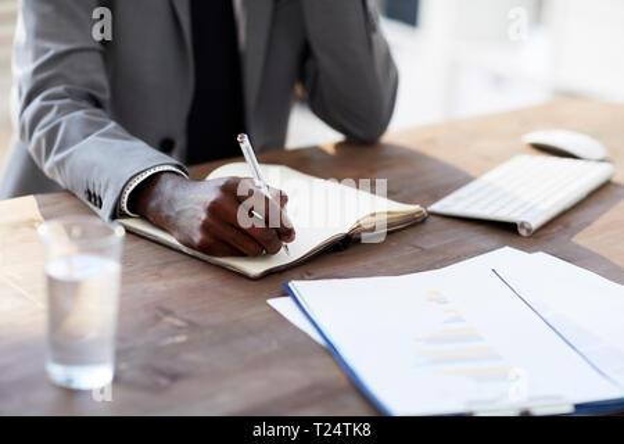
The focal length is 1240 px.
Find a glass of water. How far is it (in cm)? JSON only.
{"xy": [82, 300], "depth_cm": 86.5}
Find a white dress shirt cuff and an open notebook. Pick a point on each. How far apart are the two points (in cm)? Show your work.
White dress shirt cuff: at (139, 182), depth ≈ 113.7 cm
Open notebook: at (308, 218), depth ≈ 114.5 cm
Difference across the image ≈ 15.9 cm
Depth difference = 114.5 − 113.7 = 0.8 cm
Straight-line distance = √(difference across the image² + depth difference²) = √(15.9² + 0.8²) = 15.9 cm
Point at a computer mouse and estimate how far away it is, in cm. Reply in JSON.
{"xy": [566, 143], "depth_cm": 138.7}
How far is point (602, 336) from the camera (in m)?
0.97
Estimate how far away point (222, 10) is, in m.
1.54
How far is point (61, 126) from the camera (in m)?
1.22
